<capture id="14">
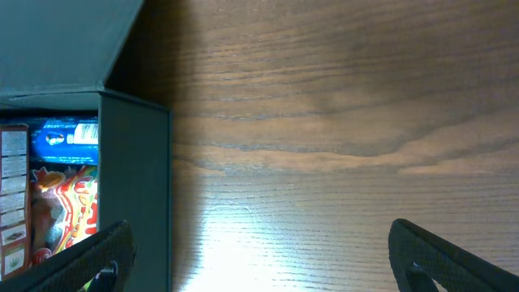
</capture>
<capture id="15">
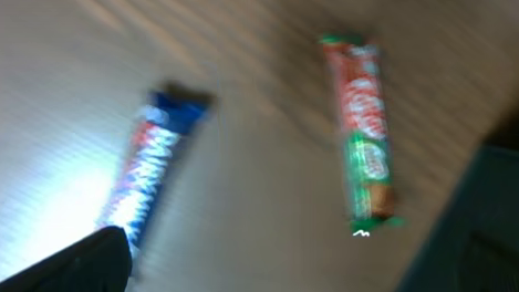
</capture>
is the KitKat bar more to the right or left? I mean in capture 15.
Right
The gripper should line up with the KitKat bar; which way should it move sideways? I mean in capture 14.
Left
